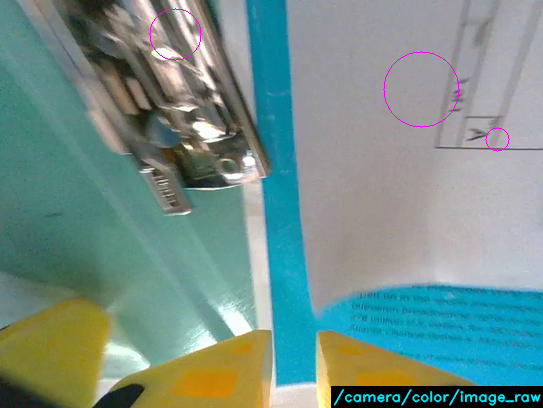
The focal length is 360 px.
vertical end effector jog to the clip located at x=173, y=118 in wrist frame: Up by 5.5 cm.
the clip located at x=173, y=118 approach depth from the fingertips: 2.1 cm.
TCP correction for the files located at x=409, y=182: Right by 2.9 cm; up by 3.9 cm.
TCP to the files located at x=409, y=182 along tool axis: 1.7 cm.
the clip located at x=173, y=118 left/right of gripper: Left.
